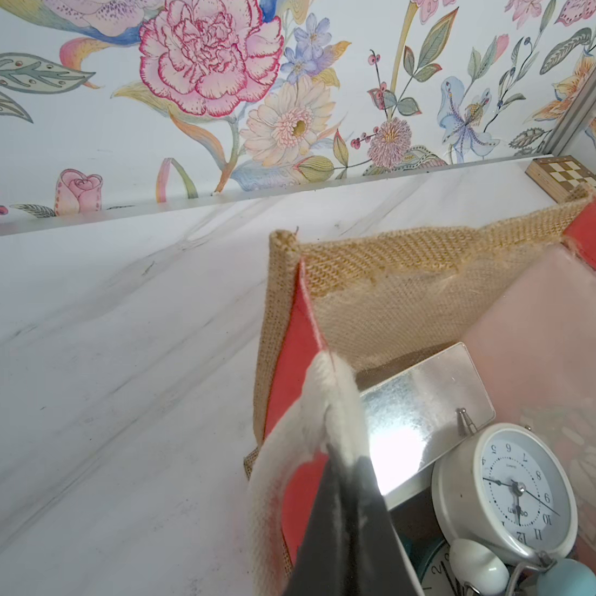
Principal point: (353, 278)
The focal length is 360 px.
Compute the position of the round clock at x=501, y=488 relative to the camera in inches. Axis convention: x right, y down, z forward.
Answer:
3.5, 4.6, 8.4
